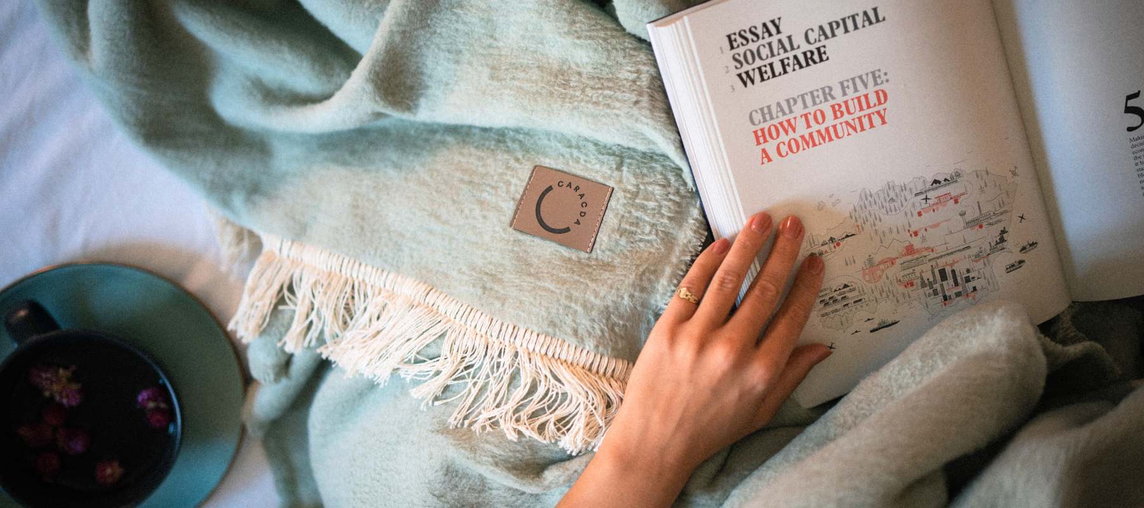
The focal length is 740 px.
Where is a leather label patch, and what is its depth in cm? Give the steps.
Location: (562, 208)
Edges: (517, 202), (603, 215)
Apparent span = sqrt((603 - 517)^2 + (215 - 202)^2) = 87 px
Real span ≈ 5.4 cm
Distance from the camera = focal length * real span / apparent span = 740 * 5.4 / 87 = 45.9 cm
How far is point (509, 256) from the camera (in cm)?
46.5
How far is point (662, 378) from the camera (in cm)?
43.2
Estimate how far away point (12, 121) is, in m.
0.550
